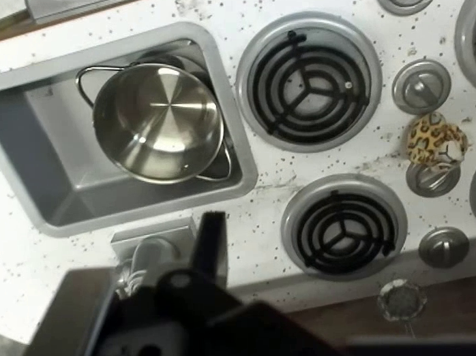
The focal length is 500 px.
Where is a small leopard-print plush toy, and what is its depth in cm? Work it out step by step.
Location: (436, 137)
Opposite edges: (409, 130), (464, 154)
Size in pixels = √((464 - 409)² + (154 - 130)²) = 60 px
Real size ≈ 5.3 cm
Depth = focal length · real size / size in pixels = 500 · 5.3 / 60 = 44.2 cm
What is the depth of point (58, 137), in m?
0.556
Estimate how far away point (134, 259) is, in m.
0.518
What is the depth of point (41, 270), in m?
0.585
